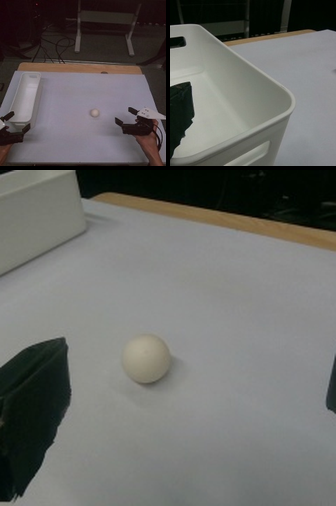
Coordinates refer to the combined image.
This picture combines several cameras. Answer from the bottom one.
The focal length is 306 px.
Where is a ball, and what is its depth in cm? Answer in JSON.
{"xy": [147, 359], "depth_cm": 23.2}
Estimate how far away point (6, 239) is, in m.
0.398
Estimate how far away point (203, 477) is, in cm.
19.6
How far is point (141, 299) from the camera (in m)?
0.346
